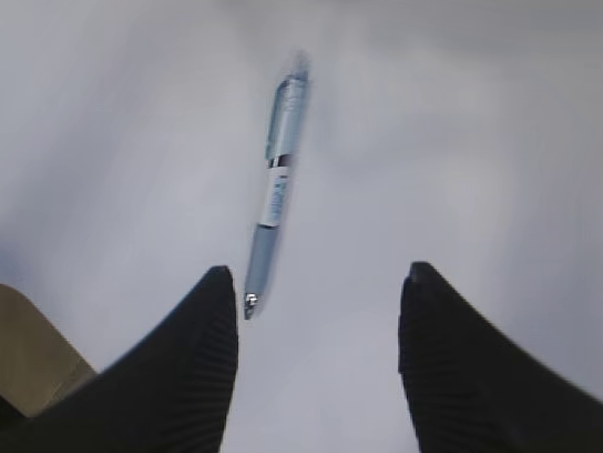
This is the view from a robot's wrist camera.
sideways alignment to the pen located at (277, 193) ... Left 0.7 inches
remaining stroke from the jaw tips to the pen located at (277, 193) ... 6.4 inches
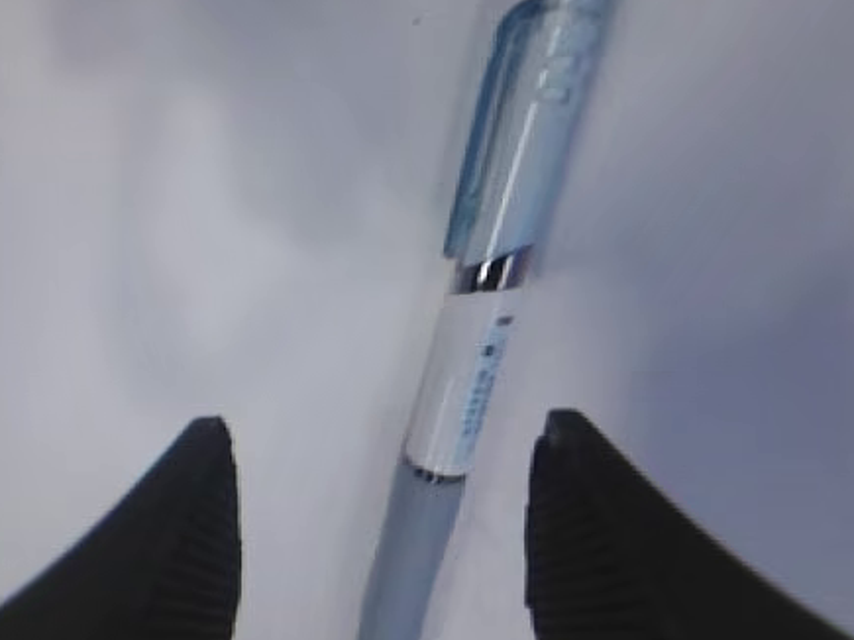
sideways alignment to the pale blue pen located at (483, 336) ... Right 0.7 inches
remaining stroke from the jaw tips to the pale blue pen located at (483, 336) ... 1.5 inches
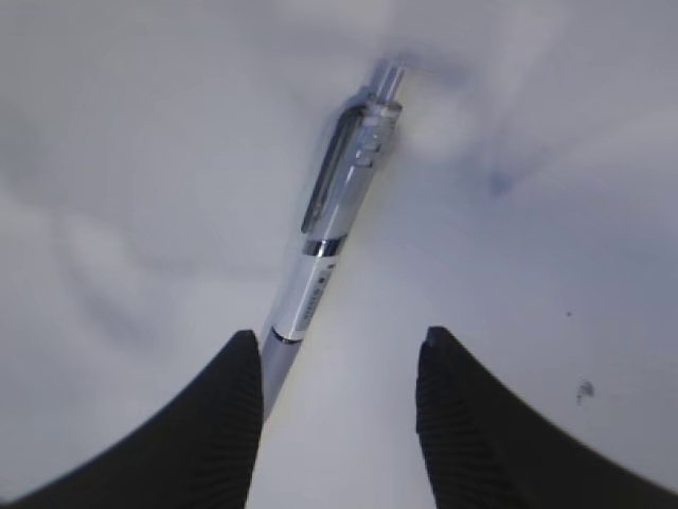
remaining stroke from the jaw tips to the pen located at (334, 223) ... 1.8 inches
